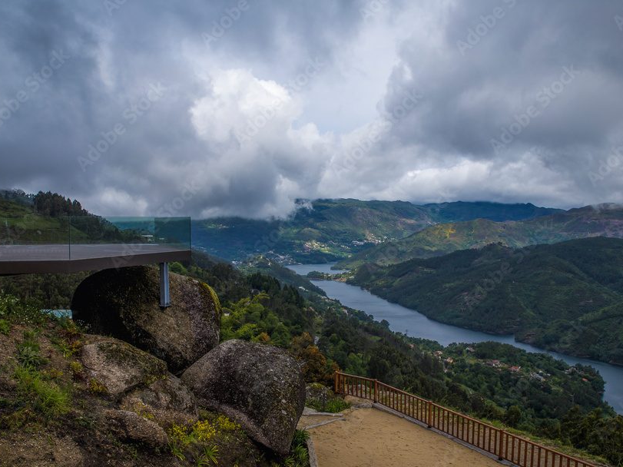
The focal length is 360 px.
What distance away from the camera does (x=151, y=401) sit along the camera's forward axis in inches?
284

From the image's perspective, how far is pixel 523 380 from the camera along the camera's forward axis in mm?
68532

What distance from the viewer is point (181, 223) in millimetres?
11576

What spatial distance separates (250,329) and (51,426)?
21.3 meters

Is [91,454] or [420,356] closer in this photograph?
[91,454]

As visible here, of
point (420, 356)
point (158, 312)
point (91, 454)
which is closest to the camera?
point (91, 454)

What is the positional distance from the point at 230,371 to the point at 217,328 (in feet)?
8.41

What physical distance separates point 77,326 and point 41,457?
15.1 ft

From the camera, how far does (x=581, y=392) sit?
65801 mm

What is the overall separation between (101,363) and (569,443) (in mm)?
18183

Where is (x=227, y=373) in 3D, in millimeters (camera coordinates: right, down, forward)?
(-2092, 3545, 9136)

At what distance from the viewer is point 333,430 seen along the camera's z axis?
498 inches

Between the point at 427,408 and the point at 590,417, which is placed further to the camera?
the point at 590,417

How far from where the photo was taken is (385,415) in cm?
1399

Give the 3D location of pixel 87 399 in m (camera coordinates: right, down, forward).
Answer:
(-3.83, 2.85, 6.32)

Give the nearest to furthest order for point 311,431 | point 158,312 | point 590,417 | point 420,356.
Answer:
1. point 158,312
2. point 311,431
3. point 590,417
4. point 420,356

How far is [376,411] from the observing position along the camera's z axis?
569 inches

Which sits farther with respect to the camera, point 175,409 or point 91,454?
point 175,409

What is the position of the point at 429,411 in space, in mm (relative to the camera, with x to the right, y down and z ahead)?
(4342, 6503, 12942)

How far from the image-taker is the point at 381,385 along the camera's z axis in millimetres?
15980

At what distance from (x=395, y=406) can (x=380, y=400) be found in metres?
0.78

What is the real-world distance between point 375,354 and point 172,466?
4710 centimetres

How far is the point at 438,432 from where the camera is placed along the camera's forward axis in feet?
41.4
